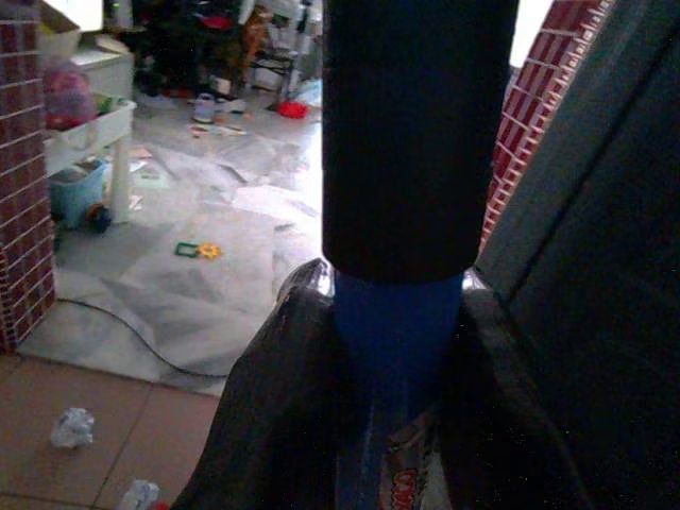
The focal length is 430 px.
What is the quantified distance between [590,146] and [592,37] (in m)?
0.17

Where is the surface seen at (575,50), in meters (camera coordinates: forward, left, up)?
(0.674, -0.365, 0.315)

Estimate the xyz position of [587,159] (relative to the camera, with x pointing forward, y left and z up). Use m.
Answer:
(0.733, -0.417, 0.156)

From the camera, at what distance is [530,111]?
0.76 m

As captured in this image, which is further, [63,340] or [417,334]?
[63,340]

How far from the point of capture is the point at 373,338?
0.213 ft

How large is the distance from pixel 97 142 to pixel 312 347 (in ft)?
4.17

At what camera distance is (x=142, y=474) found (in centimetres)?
81.6

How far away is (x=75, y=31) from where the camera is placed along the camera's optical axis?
3.856 feet

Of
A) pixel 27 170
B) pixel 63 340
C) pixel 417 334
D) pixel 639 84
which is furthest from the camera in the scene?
pixel 63 340

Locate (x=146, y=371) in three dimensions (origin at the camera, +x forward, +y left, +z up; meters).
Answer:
(0.989, 0.450, -0.275)

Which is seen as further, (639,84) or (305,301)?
(639,84)

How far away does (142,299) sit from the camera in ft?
3.83

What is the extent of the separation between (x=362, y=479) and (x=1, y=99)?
915mm

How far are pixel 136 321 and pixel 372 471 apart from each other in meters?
1.16

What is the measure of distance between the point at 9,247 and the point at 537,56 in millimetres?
1052

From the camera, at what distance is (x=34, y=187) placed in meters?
0.87

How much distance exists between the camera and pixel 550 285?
0.81 metres

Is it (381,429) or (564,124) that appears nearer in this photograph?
(381,429)

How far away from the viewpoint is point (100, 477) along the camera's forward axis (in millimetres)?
792

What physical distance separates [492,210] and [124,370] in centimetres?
86.7

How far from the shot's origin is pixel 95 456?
0.82 m

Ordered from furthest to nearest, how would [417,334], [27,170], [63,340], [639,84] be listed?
[63,340], [27,170], [639,84], [417,334]
